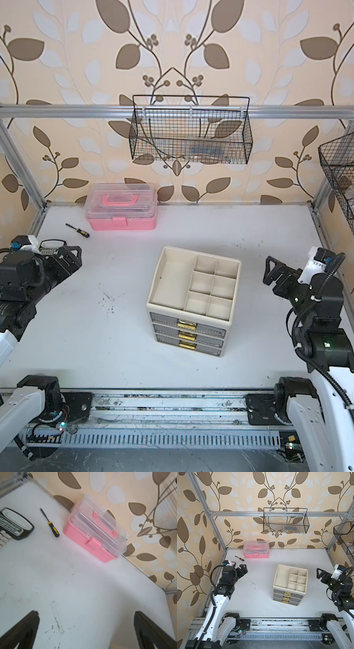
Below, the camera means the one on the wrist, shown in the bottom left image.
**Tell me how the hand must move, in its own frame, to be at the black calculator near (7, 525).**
23.1 cm to the left, 4.3 cm up and 23.6 cm forward from the fingertips.

